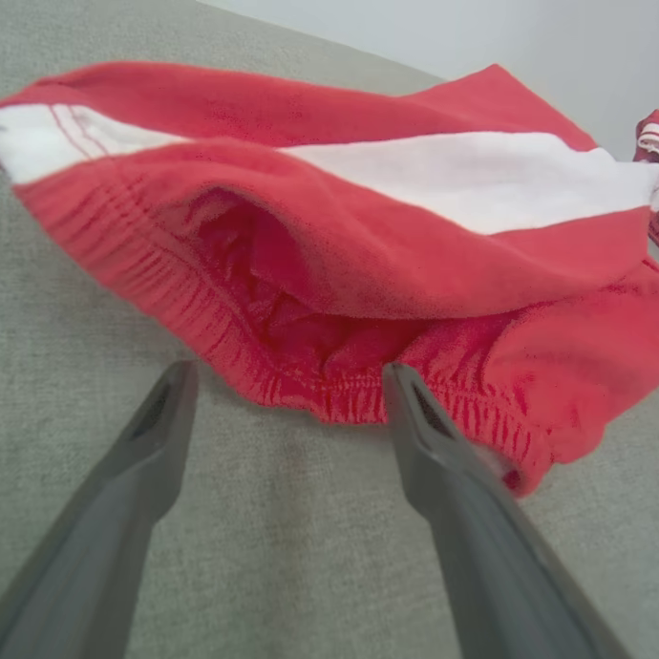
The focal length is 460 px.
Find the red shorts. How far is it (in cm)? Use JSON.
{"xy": [387, 267], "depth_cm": 11.2}
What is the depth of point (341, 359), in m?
0.147
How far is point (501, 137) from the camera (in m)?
0.163
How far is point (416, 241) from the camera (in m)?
0.121
